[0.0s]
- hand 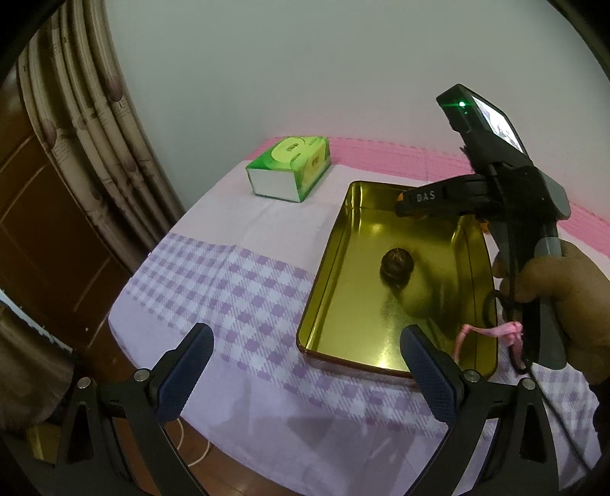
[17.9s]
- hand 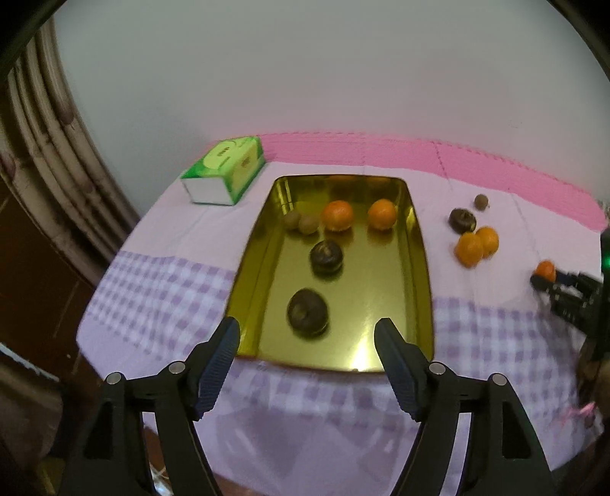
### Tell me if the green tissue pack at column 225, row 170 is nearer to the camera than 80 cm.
Yes

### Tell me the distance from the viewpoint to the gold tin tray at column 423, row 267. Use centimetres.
20.6 cm

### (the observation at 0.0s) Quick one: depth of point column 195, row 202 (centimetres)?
102.4 cm

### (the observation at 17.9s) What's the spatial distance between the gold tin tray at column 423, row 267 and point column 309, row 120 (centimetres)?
43.9 cm

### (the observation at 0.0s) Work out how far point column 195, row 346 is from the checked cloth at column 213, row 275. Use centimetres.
22.8 cm

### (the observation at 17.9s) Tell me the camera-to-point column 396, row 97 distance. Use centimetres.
37.8 cm

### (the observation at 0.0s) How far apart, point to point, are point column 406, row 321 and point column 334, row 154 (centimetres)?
37.8 cm

